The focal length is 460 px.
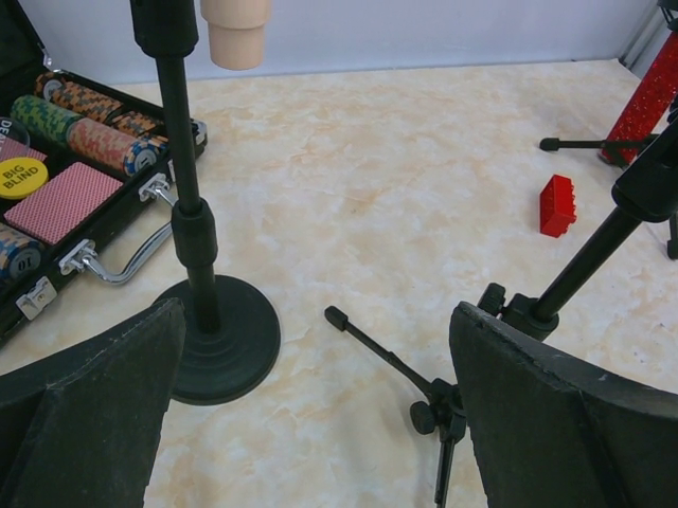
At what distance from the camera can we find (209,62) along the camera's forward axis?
0.61 metres

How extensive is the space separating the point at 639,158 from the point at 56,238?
15.79 inches

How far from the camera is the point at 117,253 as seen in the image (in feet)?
1.30

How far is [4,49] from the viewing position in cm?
46.5

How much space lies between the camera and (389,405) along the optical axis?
0.35m

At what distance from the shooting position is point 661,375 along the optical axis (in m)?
0.40

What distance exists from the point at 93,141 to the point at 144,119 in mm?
61

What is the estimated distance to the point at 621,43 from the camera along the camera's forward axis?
2.672 feet

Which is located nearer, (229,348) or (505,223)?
(229,348)

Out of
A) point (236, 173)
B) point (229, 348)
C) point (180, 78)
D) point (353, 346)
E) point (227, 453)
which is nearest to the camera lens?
point (180, 78)

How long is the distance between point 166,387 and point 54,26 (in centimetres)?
56.7

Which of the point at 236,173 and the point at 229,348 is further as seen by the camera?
the point at 236,173

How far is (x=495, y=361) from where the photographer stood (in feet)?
0.37

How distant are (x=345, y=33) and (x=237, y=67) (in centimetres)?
49.7

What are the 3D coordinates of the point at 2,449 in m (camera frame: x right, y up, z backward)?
(-0.047, -0.028, -0.061)

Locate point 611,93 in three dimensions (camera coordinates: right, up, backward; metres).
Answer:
(0.410, 0.242, -0.709)

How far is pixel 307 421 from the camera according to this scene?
1.089 feet
